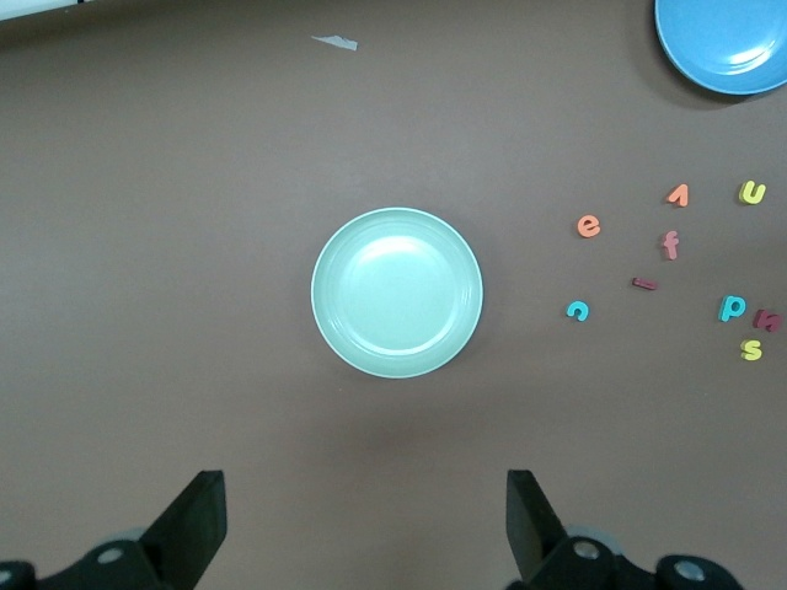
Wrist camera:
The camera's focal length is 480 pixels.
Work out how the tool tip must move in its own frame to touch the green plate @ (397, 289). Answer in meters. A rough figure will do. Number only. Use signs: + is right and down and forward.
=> [0.01, -0.04, 0.41]
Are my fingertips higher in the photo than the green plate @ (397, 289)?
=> no
